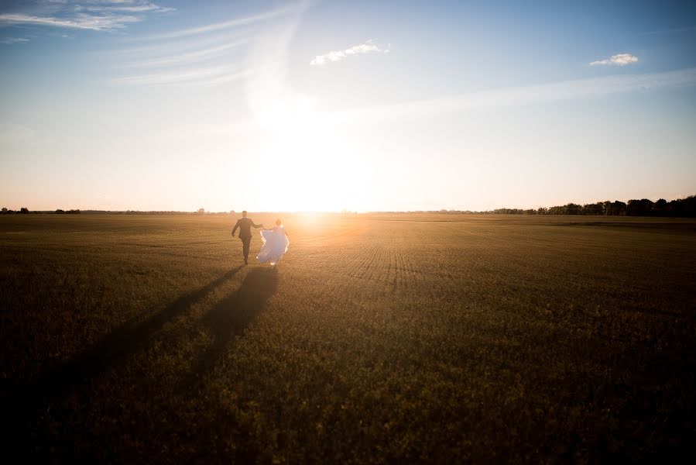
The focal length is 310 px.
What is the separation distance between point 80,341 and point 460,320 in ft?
36.5

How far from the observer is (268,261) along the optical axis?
19984 millimetres

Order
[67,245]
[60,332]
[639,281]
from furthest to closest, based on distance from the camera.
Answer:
[67,245], [639,281], [60,332]

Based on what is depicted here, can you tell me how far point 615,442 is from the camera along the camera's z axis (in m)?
5.19

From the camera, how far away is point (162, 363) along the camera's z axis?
730 centimetres

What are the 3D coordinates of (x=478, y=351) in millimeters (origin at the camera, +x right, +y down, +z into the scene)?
(3427, 3131, 8180)

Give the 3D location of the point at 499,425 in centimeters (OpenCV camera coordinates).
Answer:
(265, 337, 542)

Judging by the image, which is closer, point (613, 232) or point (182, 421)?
point (182, 421)

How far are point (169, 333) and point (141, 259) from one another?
14.3 metres

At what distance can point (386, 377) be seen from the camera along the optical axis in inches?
273

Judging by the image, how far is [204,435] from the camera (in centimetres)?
515

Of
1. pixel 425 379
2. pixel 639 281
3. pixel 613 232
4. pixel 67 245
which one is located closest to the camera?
pixel 425 379

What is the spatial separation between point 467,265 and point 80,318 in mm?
19938

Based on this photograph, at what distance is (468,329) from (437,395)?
12.9ft

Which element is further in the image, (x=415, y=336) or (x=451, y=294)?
(x=451, y=294)

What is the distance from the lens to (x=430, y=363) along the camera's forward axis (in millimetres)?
7500

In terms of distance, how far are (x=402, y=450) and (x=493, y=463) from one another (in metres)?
1.35

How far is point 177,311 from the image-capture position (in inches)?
422

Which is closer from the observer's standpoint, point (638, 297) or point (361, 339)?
point (361, 339)

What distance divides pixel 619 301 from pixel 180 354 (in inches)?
647

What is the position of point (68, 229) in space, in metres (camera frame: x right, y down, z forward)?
(-43.43, -0.42, 48.25)

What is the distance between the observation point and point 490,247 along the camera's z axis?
31969 millimetres

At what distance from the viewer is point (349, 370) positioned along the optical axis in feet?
23.5
